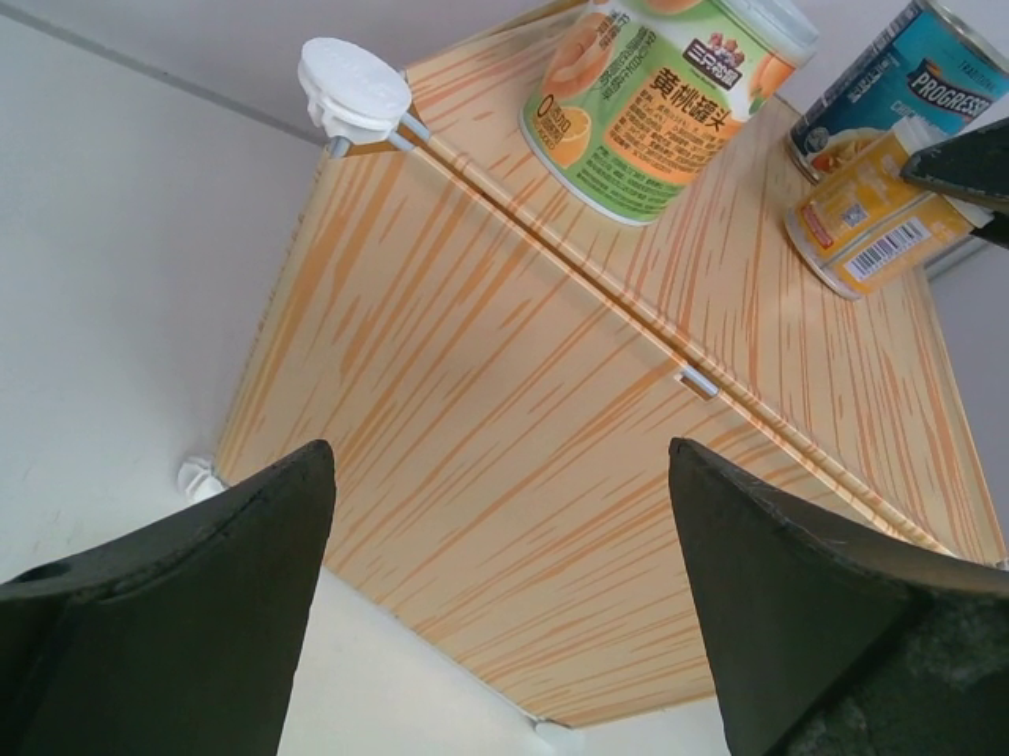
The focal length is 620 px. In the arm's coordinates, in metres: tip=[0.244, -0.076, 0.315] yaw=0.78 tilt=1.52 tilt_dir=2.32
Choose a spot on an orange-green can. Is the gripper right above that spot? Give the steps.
Orange-green can: pixel (653, 82)
Spot straight below the gripper: (247, 674)
Offset right in the picture: about 0.033 m
Offset up in the picture: about 0.128 m
Picture right, in the arm's axes = (cos(yaw), sin(yaw)) = (cos(0.78), sin(0.78)) = (0.711, 0.703)
Picture up, in the arm's axes = (-sin(yaw), cos(yaw)) = (-0.703, 0.711)
Move = offset right * picture right + offset up * picture up = 0.033 * (0.711, 0.703) + 0.128 * (-0.703, 0.711) = (-0.067, 0.114) m
New position = tip + move = (0.244, -0.076) + (-0.067, 0.114) = (0.177, 0.038) m
Distance to move = sqrt((-0.067)^2 + 0.114^2) = 0.132 m
Lined up (within 0.02 m)? 0.132 >= 0.02, so no
